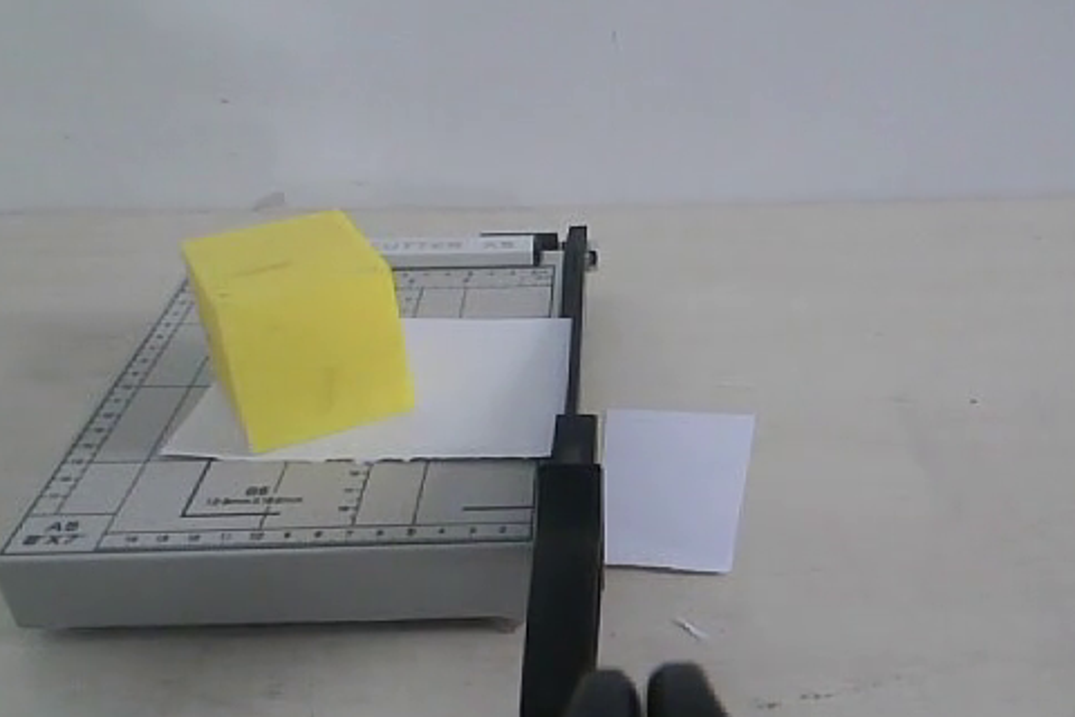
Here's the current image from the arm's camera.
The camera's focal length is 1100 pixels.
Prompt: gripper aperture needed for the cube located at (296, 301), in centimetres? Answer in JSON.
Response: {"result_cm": 6.5}

